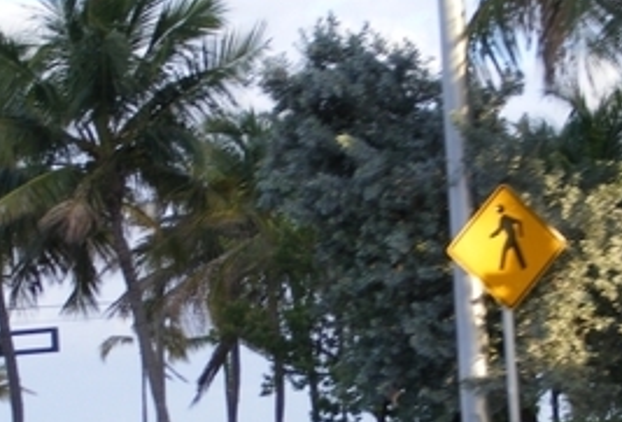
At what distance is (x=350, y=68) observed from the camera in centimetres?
1855

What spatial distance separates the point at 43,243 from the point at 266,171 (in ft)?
51.8

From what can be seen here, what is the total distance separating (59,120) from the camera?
103ft

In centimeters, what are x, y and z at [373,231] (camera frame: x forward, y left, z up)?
(1826, -61, -21)

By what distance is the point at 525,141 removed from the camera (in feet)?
57.7

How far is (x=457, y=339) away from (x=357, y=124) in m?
2.63

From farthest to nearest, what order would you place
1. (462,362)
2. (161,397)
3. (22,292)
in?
(22,292)
(161,397)
(462,362)

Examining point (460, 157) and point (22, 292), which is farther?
point (22, 292)

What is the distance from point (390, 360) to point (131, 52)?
14045mm

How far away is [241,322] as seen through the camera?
122 feet

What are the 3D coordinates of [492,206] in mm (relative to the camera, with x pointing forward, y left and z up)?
(15310, -1482, 37)

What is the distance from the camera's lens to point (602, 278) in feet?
58.2

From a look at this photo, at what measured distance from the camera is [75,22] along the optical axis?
31.2 meters

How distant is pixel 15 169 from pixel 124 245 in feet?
8.44

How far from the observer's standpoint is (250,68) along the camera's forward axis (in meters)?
31.7

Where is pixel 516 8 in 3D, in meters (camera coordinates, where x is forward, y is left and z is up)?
(17.54, -1.91, 1.88)

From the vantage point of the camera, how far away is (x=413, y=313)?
18.1 m

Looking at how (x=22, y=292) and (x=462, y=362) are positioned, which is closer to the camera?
(x=462, y=362)

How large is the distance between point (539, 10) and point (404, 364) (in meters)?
3.74

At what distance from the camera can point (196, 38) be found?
3172 cm

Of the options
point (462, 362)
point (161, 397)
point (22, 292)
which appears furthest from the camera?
point (22, 292)

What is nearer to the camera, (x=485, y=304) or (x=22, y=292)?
(x=485, y=304)

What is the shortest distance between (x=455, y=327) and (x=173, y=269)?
21993 mm
